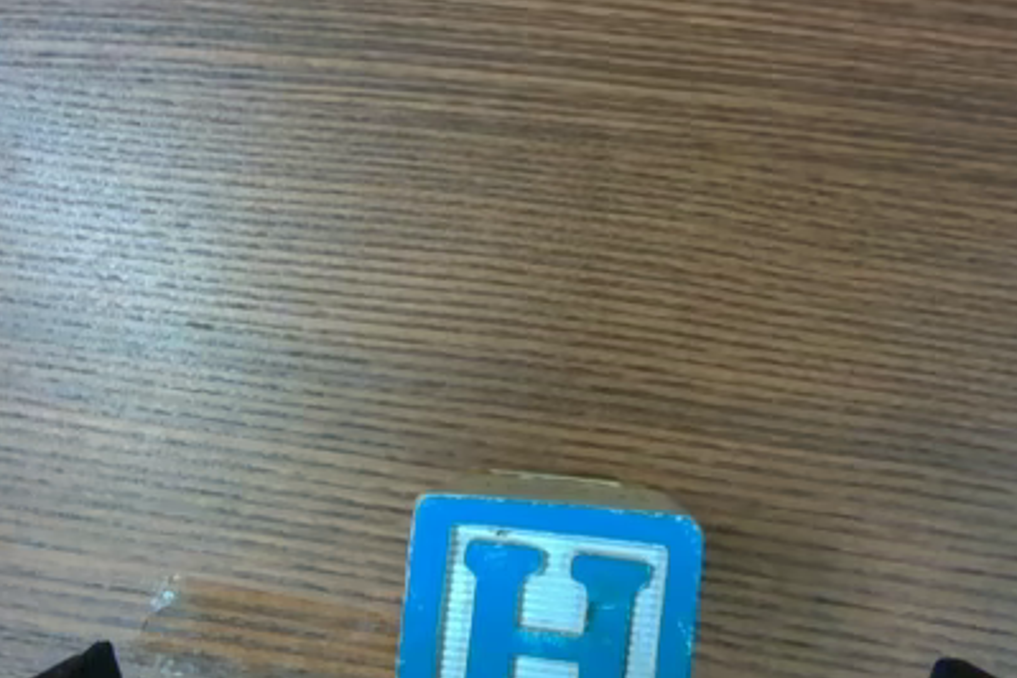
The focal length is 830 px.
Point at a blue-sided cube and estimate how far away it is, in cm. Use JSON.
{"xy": [554, 559], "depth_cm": 8.5}
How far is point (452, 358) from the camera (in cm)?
14.7
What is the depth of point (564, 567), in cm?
8.5
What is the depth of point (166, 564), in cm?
14.9
